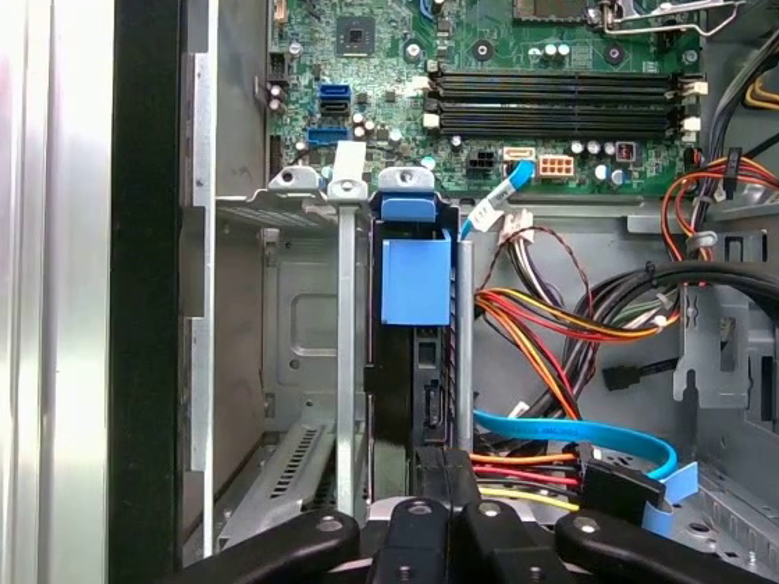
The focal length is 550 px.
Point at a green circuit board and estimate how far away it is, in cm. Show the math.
Position in the image: (356, 28)
Edges: (273, 56), (697, 56)
Apparent size = 697 − 273 = 424 px
Actual size ≈ 23.9 cm
Distance from the camera = focal length × actual size / apparent size = 550 × 23.9 / 424 = 31.0 cm
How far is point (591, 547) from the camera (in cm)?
10.0
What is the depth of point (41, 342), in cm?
15.0
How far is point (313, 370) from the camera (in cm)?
32.3
